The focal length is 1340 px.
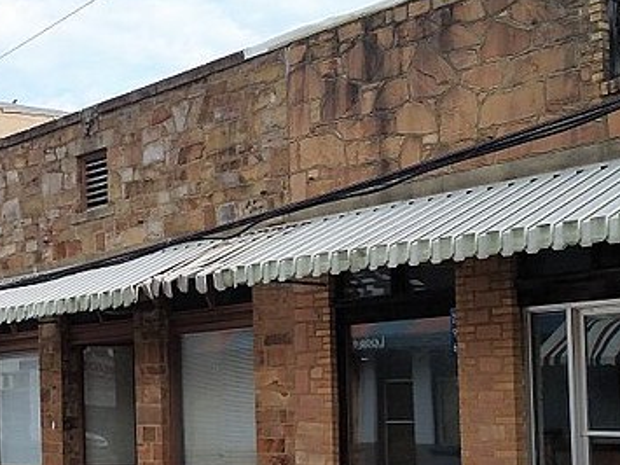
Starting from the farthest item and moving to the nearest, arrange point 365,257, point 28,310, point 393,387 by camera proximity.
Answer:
1. point 28,310
2. point 393,387
3. point 365,257

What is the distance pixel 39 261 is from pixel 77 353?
145cm

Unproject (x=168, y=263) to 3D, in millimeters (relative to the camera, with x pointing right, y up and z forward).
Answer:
(-1545, -333, 14605)

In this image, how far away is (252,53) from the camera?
15.2 meters

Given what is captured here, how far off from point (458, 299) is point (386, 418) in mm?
1783

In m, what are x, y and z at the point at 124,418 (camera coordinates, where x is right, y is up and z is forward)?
(-2.59, -2.60, 18.60)

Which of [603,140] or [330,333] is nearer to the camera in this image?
[603,140]

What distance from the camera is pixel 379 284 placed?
13.4 m

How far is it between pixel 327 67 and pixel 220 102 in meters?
1.95

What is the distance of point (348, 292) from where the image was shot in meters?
13.8

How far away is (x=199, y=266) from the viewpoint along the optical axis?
13456 mm

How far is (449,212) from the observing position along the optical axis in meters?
11.6

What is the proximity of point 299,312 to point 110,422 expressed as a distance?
5.42m

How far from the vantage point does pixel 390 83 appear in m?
13.3

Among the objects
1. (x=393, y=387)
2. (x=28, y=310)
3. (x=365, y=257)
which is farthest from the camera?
(x=28, y=310)

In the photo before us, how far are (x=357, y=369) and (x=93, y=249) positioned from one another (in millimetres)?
5281

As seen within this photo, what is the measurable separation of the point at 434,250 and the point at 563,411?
2217mm

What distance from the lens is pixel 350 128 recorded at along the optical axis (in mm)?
13803

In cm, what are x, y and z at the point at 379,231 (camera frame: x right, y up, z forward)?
(61, 1, 1183)

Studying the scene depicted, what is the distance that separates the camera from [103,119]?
1765 centimetres

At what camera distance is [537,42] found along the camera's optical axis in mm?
11927

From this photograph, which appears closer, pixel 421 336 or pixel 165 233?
pixel 421 336
